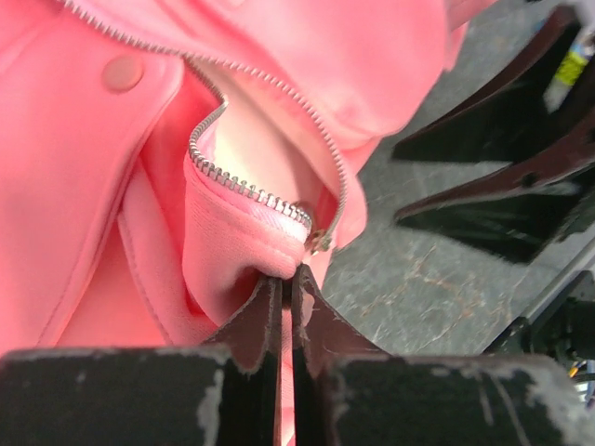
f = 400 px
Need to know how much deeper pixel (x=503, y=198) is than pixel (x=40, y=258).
2 inches.
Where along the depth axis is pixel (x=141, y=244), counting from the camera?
5 inches.
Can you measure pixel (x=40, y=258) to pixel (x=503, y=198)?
8 inches.
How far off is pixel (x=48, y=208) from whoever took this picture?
6 inches.
